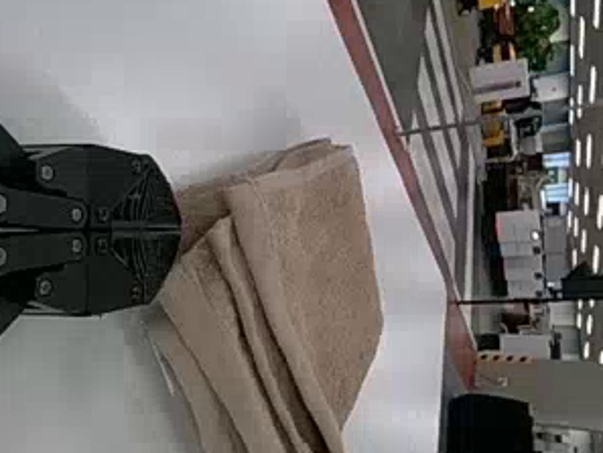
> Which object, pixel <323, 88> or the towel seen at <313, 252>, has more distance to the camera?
Pixel <323, 88>.
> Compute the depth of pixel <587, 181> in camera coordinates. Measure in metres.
Approx. 7.43 m.
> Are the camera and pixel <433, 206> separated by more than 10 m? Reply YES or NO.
NO.
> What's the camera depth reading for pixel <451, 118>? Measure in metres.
Approx. 5.91 m.
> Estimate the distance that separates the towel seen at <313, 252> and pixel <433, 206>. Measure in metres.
Approx. 4.61 m.
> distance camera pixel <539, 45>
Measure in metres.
Approx. 9.22 m.
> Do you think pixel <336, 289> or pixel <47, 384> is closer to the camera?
Pixel <47, 384>.
